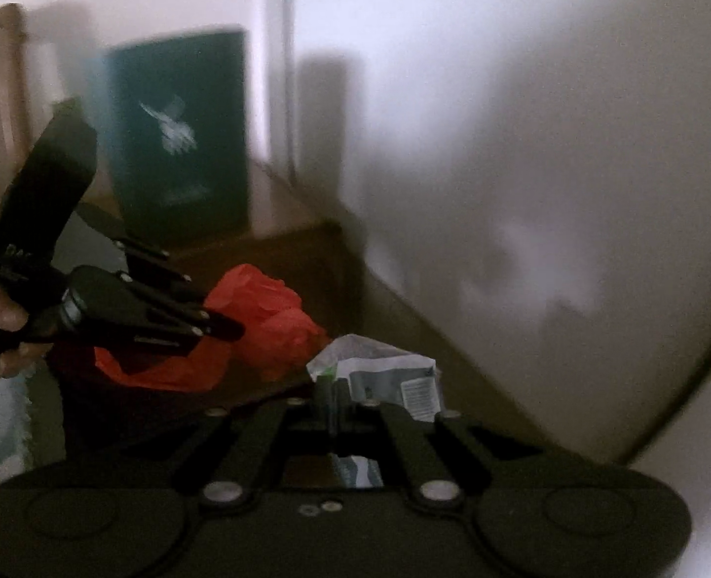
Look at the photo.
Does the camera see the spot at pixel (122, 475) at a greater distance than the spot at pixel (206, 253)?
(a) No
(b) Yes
a
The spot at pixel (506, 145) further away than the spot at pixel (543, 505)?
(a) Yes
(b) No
a
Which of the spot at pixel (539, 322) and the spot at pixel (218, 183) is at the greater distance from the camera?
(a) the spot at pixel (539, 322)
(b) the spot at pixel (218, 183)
b
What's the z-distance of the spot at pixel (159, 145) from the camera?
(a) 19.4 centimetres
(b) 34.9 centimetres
b
